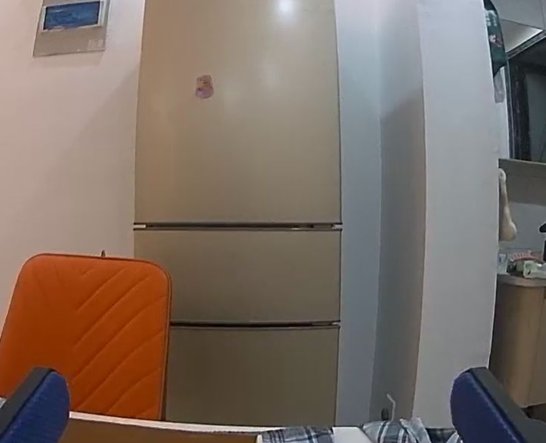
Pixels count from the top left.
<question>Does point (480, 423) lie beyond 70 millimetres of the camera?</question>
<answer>Yep</answer>
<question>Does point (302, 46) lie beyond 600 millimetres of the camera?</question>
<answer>Yep</answer>
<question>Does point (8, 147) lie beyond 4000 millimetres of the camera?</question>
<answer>Nope</answer>
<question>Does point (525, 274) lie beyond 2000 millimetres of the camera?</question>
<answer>Nope</answer>
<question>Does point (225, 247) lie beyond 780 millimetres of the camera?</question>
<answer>Yep</answer>
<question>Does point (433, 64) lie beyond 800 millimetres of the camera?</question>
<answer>Yep</answer>
